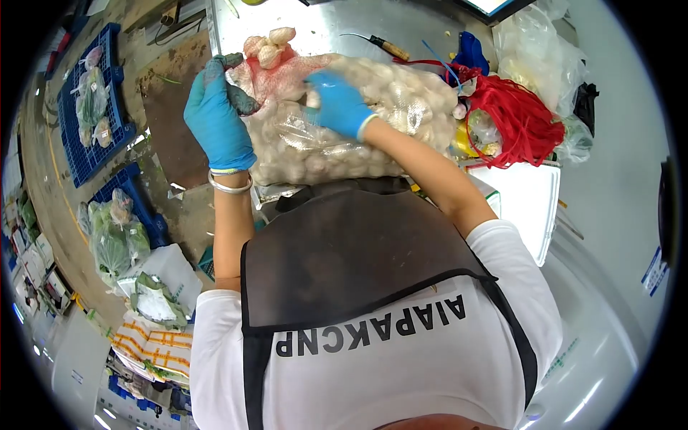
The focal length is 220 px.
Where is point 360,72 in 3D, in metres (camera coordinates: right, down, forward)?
(0.040, -0.273, 0.365)

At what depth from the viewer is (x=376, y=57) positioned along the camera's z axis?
449 millimetres

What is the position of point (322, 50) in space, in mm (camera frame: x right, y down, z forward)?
(-41, -398, 432)

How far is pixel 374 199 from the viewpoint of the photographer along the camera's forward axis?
26.9 cm

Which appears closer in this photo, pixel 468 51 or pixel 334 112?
pixel 334 112

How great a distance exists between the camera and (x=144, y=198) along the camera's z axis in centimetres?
123.3

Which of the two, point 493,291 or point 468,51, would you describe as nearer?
point 493,291

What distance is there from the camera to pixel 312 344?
0.527 feet

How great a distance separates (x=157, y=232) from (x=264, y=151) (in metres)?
1.569

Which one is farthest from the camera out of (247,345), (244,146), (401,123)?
(401,123)

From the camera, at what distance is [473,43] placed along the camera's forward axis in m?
0.413

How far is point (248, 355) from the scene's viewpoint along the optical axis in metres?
0.149

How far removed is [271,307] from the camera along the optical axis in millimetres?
186

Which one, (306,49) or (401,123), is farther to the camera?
(306,49)

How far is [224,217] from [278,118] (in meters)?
0.212

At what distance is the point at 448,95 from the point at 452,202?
0.239 meters

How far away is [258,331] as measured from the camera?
0.546 feet

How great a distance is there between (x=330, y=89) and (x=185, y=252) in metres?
1.816

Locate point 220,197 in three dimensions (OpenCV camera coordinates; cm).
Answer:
(-15.1, -1.9, 25.0)

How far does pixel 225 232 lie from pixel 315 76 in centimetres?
28.5

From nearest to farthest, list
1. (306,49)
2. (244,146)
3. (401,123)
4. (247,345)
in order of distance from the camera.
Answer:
(247,345) → (244,146) → (401,123) → (306,49)

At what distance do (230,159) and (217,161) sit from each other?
16 millimetres

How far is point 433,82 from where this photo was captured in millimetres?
377
